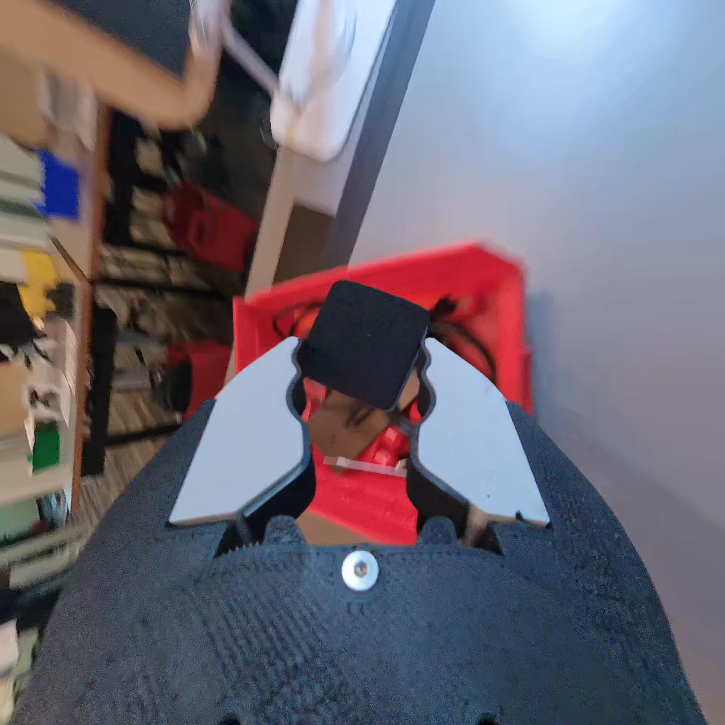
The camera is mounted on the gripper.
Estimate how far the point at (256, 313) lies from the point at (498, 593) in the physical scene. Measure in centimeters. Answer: approximately 37.1 centimeters
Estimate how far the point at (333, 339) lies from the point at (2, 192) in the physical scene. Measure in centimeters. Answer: approximately 583.4 centimeters
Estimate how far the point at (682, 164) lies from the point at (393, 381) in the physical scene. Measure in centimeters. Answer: approximately 25.2 centimeters
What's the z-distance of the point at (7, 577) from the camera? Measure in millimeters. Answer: approximately 2257 millimeters
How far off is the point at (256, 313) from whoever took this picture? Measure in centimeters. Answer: approximately 37.2 centimeters
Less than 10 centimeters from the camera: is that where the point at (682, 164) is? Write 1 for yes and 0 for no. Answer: 0
